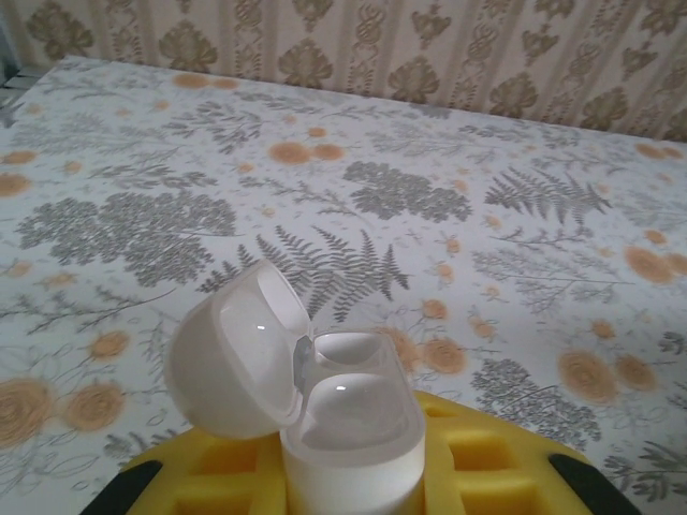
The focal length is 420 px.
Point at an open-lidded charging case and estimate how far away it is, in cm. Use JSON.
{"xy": [261, 354], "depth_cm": 6.8}
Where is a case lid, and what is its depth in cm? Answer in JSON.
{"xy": [218, 359], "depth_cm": 5.4}
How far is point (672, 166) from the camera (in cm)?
55.3
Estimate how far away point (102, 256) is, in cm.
30.1
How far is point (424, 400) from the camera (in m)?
0.081
